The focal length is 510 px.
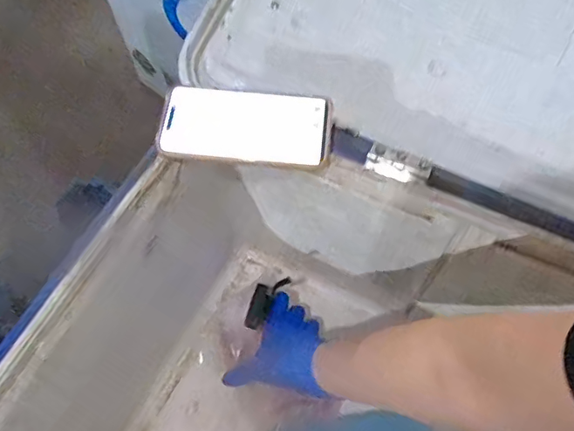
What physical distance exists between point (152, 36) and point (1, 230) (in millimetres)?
790

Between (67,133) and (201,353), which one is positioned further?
(67,133)

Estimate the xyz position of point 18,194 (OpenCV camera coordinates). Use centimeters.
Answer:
(-86.0, -6.8, 163.4)

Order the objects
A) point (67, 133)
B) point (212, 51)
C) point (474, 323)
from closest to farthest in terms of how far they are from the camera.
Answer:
point (474, 323), point (212, 51), point (67, 133)

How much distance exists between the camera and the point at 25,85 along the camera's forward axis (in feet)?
5.519

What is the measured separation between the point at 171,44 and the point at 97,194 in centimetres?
42.2

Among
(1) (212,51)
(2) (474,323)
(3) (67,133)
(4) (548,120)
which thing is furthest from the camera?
(3) (67,133)

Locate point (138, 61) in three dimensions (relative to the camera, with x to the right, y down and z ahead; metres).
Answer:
(-0.436, -0.452, 1.495)

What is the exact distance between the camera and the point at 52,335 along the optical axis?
1.439ft

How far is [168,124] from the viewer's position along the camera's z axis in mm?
499

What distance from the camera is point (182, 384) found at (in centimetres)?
69.7

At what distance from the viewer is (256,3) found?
2.219 feet

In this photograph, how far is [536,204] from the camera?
535 millimetres

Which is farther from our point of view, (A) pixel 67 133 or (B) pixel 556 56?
(A) pixel 67 133

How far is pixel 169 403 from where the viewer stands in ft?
2.250

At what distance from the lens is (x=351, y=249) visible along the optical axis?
2.032 ft

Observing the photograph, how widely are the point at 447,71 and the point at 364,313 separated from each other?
13.75 inches

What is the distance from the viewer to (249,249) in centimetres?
77.5

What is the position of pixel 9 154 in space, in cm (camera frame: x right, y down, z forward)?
(-89.8, -19.6, 164.7)

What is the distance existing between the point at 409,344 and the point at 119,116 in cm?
155.8

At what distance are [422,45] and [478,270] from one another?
0.922 ft

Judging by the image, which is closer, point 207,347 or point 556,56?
point 556,56

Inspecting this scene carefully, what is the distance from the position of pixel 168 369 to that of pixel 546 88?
60.2 cm
